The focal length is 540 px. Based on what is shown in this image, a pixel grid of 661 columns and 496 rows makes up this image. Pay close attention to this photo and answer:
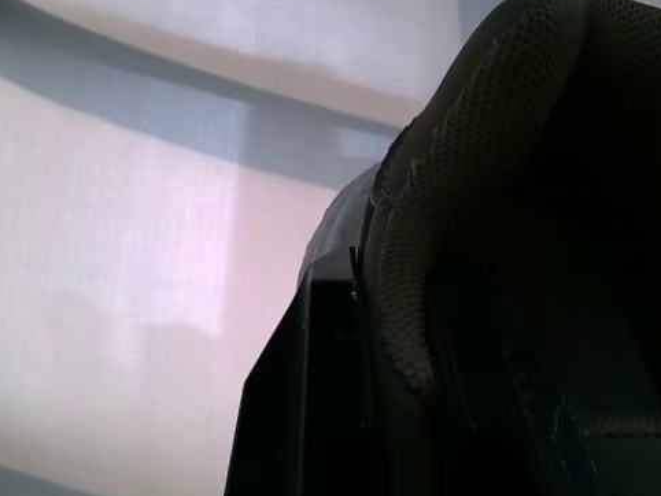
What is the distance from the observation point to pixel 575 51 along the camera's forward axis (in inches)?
2.63

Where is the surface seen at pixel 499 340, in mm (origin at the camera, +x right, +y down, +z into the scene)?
(21, 11, 68)

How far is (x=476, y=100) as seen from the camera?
6.6cm

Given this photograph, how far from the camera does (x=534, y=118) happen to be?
0.067 metres

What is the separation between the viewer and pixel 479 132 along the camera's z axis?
2.64 inches

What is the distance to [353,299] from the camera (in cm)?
7.2

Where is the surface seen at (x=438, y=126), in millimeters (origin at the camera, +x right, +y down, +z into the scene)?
(14, -15, 68)

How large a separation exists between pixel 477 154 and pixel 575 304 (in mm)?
52

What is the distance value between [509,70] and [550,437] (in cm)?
4.3

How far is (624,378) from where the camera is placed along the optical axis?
0.103 meters

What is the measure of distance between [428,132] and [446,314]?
0.077ft

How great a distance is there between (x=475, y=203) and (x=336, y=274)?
0.021 metres

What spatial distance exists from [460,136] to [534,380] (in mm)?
31

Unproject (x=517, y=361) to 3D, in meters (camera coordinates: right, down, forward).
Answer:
(0.023, 0.014, 0.066)

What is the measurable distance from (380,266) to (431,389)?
1.6 cm

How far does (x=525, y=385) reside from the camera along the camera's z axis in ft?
0.207

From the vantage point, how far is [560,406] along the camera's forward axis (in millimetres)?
62

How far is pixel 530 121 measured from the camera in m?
0.067
